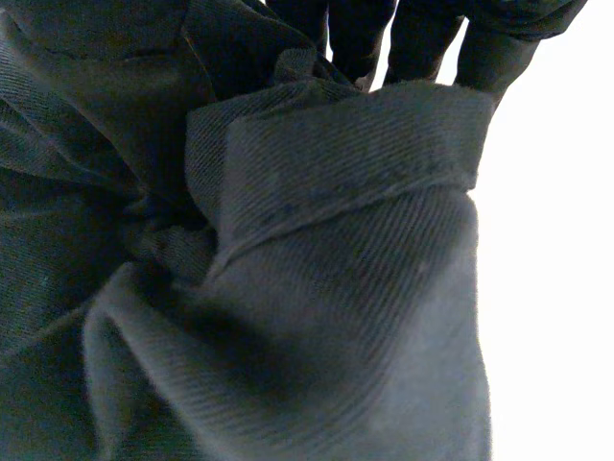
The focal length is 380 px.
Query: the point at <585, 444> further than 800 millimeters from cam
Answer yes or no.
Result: No.
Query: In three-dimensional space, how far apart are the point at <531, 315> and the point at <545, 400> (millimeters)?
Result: 98 millimeters.
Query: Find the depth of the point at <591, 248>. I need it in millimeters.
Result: 484 millimeters.
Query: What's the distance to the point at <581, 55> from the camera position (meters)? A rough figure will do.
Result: 0.56 meters.
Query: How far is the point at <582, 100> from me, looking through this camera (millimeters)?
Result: 543 millimeters.
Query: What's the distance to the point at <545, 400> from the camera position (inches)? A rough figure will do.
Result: 17 inches.
